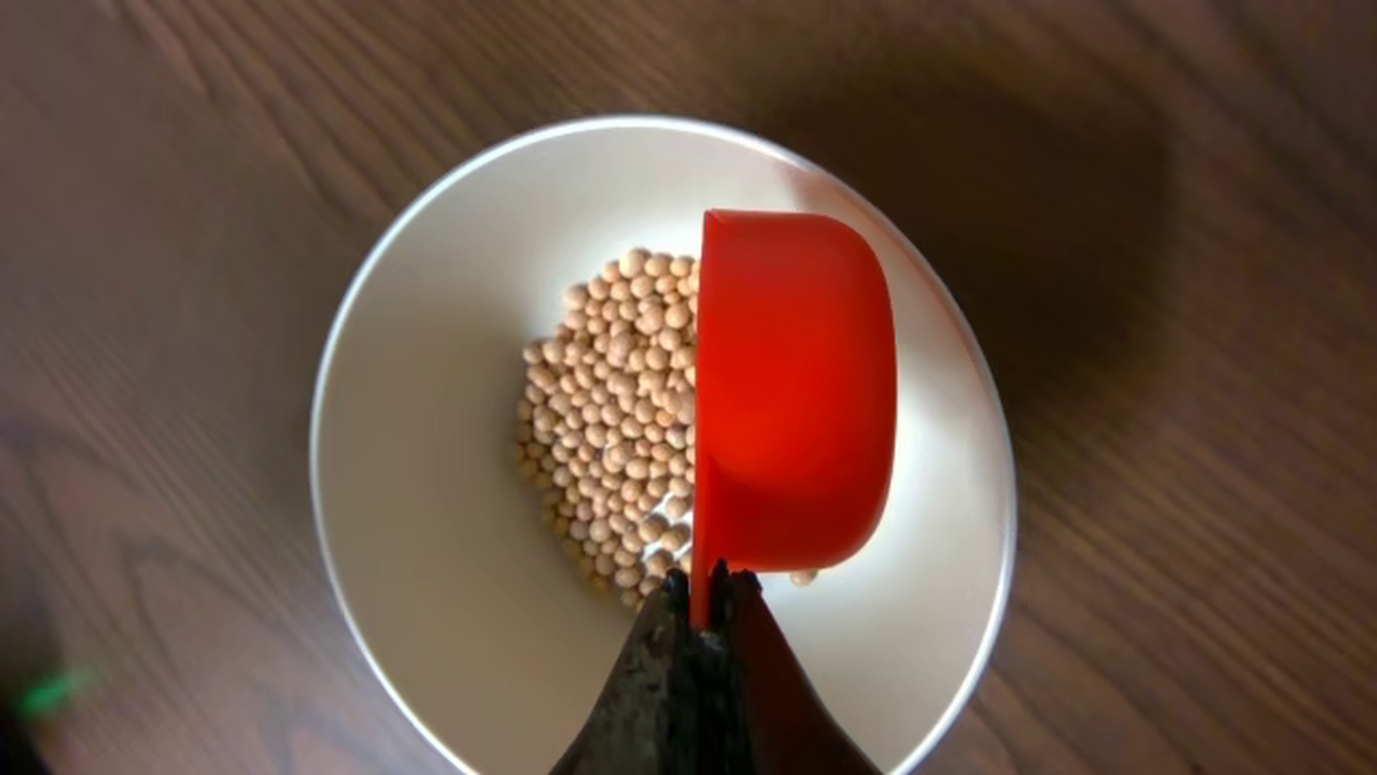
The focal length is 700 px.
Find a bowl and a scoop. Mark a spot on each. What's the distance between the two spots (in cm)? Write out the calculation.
Bowl: pixel (489, 636), depth ≈ 20.2 cm
Scoop: pixel (797, 315), depth ≈ 9.9 cm
Offset in the image plane ≈ 11.0 cm
Depth offset = 20.2 − 9.9 = 10.3 cm
Total distance = √(offset in the image plane² + depth offset²) = √(11.0² + 10.3²) = 15.1 cm
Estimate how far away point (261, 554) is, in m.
0.33
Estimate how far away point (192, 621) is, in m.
0.34
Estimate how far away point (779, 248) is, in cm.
10.5
